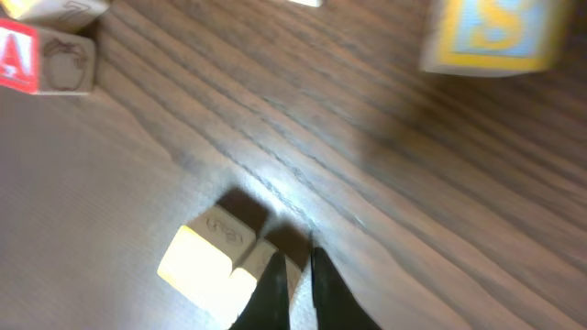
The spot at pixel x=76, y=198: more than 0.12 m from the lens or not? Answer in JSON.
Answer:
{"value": true}
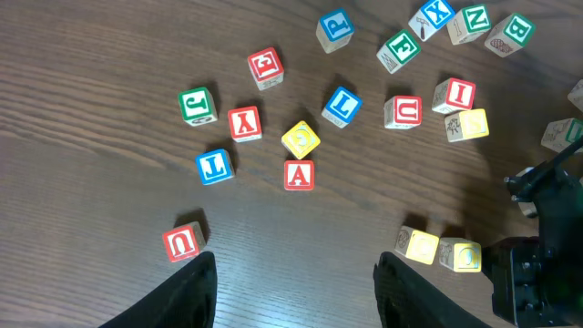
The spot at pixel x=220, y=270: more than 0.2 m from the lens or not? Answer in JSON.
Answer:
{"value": true}
